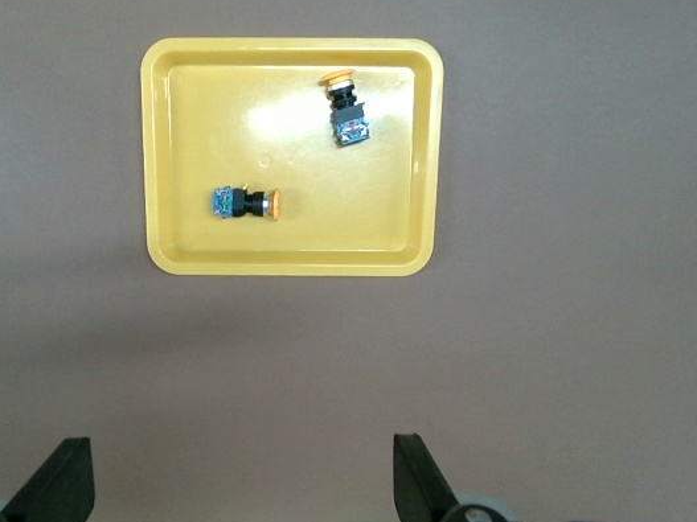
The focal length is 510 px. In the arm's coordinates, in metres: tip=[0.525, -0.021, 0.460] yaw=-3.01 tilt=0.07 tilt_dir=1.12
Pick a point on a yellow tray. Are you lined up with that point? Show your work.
Yellow tray: pixel (287, 263)
Going straight down, the gripper lands at: (278, 241)
Error right in the image ≈ 0.011 m
Error up in the image ≈ -0.024 m
Image right, in the arm's axes = (cos(yaw), sin(yaw)) = (cos(-3.01), sin(-3.01)) = (-0.991, -0.131)
Image up, in the arm's axes = (-sin(yaw), cos(yaw)) = (0.131, -0.991)
Move = error right × image right + error up × image up = 0.011 × (-0.991, -0.131) + (-0.024) × (0.131, -0.991) = (-0.014, 0.022) m
Target = tip + move = (0.525, -0.021) + (-0.014, 0.022) = (0.511, 0.001) m
Length of the move = √((-0.014)² + 0.022²) = 0.026 m
Lined up (within 0.02 m)? 0.026 ≥ 0.02, so no
